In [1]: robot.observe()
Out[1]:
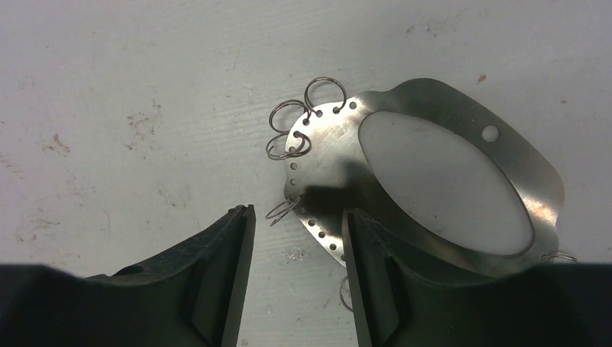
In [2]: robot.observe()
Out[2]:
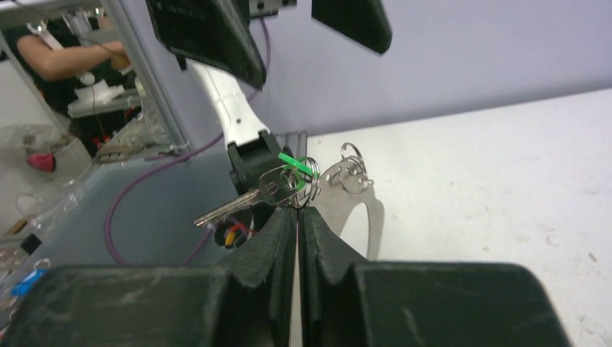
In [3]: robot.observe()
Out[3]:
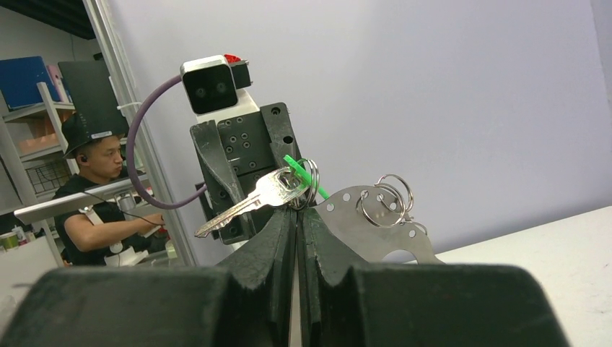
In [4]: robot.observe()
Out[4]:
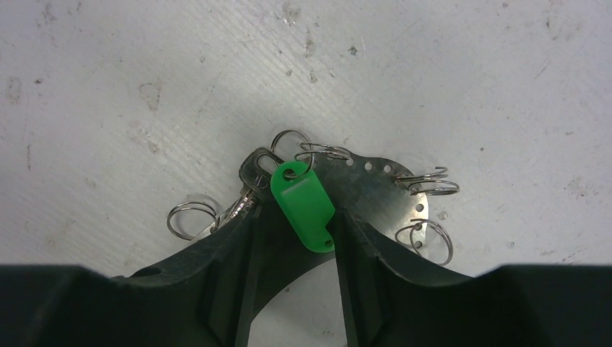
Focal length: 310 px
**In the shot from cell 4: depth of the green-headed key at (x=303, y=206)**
The range from the camera to the green-headed key at (x=303, y=206) is 5.6 inches.

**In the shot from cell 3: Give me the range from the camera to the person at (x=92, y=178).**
The depth at the person at (x=92, y=178) is 56.1 inches.

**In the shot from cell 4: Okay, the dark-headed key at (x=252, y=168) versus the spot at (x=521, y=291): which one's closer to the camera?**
When the dark-headed key at (x=252, y=168) and the spot at (x=521, y=291) are compared by distance to the camera, the closer is the spot at (x=521, y=291).

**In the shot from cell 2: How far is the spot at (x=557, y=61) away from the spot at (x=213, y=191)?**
A straight line from the spot at (x=557, y=61) to the spot at (x=213, y=191) would be 29.4 inches long.

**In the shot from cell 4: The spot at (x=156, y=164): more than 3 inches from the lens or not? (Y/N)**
Y

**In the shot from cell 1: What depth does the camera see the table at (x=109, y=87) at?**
The camera is separated from the table at (x=109, y=87) by 7.9 inches.

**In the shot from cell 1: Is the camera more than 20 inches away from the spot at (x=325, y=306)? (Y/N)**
N

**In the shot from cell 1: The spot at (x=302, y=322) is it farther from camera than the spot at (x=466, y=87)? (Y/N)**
Y

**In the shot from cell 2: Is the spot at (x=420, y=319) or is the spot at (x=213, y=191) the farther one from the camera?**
Of the two, the spot at (x=420, y=319) and the spot at (x=213, y=191), the farther is the spot at (x=213, y=191).

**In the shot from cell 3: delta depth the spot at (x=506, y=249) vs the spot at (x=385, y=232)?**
The spot at (x=506, y=249) sits deeper in the scene than the spot at (x=385, y=232), by 20.3 inches.

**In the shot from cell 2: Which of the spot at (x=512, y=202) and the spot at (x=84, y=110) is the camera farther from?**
For the spot at (x=512, y=202) versus the spot at (x=84, y=110), the deeper object is the spot at (x=84, y=110).

